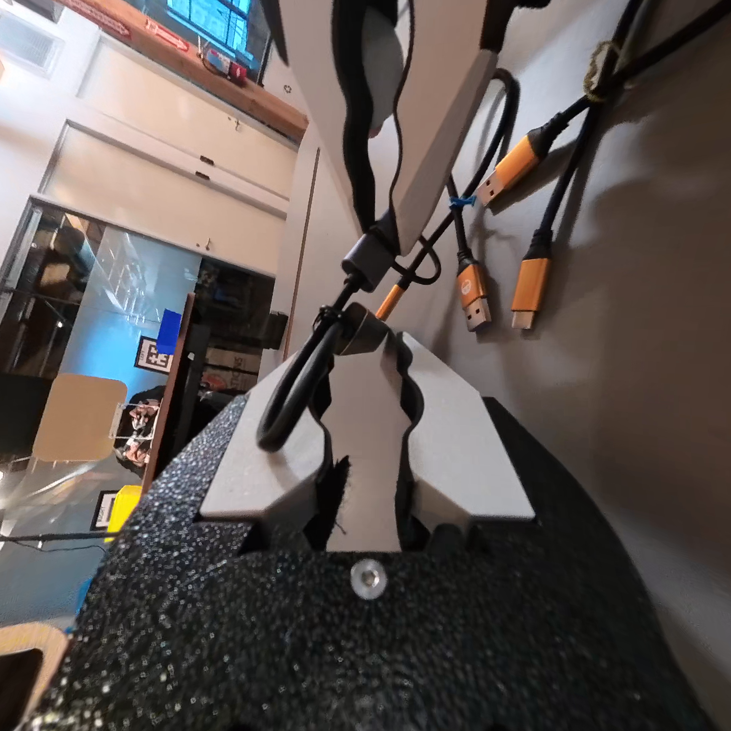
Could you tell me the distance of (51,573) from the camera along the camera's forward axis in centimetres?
268.8

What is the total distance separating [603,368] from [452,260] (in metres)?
0.099

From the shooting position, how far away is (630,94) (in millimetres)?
110

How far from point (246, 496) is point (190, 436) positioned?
1.702 meters

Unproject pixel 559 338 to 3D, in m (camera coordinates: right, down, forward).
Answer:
(0.072, -0.010, 0.113)

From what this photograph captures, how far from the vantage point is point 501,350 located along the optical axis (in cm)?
13.4

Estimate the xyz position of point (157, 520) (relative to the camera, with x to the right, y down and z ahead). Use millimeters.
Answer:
(-42, 31, 61)

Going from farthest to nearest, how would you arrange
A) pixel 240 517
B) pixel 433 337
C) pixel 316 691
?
pixel 433 337 → pixel 240 517 → pixel 316 691

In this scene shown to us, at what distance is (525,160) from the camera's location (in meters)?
0.133

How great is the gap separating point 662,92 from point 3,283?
172.85 inches

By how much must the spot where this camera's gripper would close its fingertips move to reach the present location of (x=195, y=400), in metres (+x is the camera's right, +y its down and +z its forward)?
(-0.818, 0.185, 1.324)

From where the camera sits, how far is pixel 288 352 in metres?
0.432

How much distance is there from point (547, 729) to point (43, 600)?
429.5 cm

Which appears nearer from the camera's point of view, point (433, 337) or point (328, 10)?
point (328, 10)

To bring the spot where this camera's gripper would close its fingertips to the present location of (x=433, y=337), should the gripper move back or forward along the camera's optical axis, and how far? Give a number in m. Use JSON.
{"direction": "forward", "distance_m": 0.021}

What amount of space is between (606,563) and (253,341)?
2.115 meters

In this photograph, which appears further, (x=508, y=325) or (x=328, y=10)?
(x=508, y=325)

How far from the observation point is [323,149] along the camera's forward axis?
0.114m

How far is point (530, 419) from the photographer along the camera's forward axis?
116 mm

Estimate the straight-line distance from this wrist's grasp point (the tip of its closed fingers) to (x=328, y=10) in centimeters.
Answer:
10.9

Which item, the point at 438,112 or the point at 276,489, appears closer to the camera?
the point at 276,489

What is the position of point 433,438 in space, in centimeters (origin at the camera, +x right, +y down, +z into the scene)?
(1.8, 1.9, 8.0)

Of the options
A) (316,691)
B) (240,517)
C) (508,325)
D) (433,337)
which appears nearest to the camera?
(316,691)

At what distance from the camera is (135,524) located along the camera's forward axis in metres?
0.060

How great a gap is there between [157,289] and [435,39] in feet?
13.660

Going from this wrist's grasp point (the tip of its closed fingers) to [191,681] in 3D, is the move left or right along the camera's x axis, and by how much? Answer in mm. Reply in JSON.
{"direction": "left", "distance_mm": 23}

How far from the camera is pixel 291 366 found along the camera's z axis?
9.6 cm
